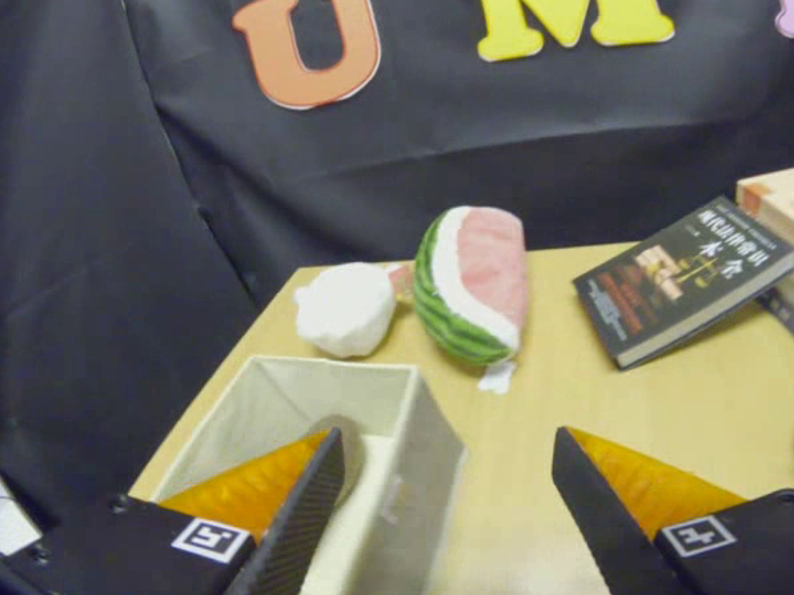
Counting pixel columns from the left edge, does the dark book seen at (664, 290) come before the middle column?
No.
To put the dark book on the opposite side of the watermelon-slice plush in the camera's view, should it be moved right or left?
Left.
